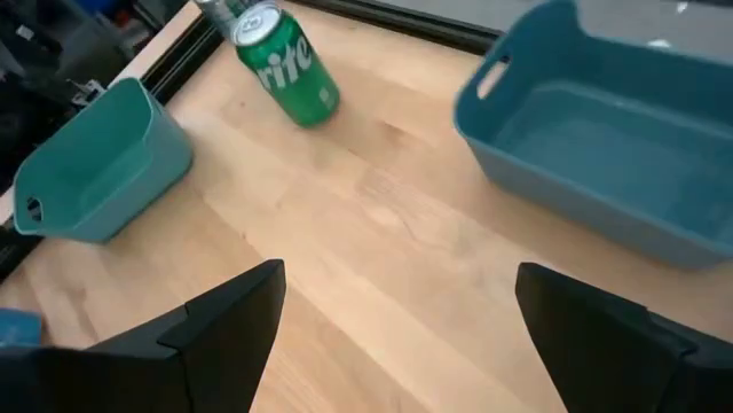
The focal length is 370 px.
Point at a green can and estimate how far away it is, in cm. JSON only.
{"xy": [276, 52], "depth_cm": 33.2}
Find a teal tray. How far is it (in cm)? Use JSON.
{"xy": [116, 156], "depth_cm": 53.8}
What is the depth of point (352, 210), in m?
0.359
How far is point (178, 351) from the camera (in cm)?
5.7
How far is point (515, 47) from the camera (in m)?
0.293
